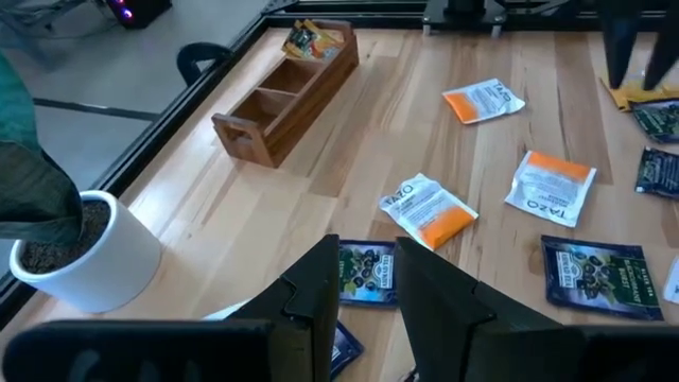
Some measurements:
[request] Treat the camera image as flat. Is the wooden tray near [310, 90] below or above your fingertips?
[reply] Above
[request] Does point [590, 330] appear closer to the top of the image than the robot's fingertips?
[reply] No
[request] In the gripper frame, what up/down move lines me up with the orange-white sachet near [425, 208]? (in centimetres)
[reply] Down: 7.7 centimeters
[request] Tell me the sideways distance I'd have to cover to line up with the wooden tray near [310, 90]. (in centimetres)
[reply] Left: 5.2 centimeters
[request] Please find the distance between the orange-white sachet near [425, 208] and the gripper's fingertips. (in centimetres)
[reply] 25.0 centimeters
